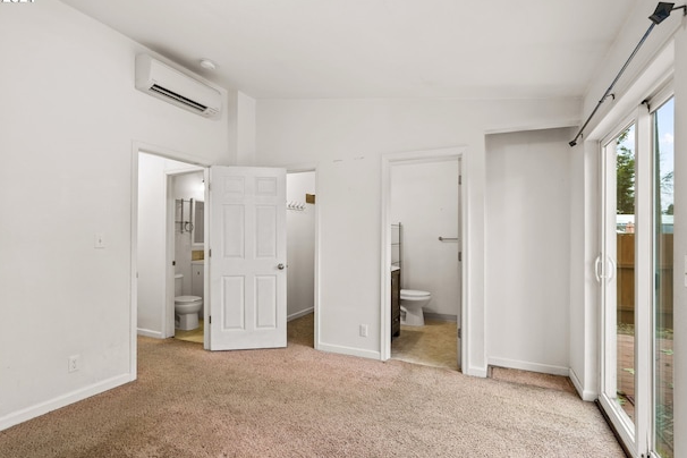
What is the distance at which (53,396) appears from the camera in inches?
98.1

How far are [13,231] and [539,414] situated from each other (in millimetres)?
3513

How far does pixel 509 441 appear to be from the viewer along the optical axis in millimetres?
2126

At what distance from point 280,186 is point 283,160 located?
1.02ft

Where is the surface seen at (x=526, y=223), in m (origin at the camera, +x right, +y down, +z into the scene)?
(1.62, -0.04, 3.29)

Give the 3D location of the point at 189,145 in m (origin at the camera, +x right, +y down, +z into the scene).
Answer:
(-1.45, -0.79, 3.56)

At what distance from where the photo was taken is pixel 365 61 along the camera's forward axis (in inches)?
112

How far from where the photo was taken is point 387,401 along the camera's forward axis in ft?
8.58

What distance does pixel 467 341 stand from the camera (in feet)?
10.4

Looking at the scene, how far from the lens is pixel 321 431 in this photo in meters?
2.22

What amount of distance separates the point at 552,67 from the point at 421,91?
3.36 feet

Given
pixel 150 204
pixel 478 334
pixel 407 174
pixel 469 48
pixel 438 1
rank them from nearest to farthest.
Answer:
pixel 438 1, pixel 469 48, pixel 478 334, pixel 150 204, pixel 407 174

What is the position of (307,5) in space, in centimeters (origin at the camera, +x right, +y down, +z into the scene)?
(-21, -132, 221)

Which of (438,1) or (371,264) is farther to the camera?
(371,264)

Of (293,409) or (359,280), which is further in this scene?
(359,280)

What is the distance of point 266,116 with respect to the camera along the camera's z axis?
411 cm

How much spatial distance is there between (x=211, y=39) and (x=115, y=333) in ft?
7.66

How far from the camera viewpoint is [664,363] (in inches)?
71.1

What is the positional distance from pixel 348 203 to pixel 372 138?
2.18ft

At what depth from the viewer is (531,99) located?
307 cm

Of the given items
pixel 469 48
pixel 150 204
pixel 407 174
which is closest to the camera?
pixel 469 48

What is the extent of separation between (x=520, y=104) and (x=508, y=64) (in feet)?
1.98

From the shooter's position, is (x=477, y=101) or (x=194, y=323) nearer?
(x=477, y=101)
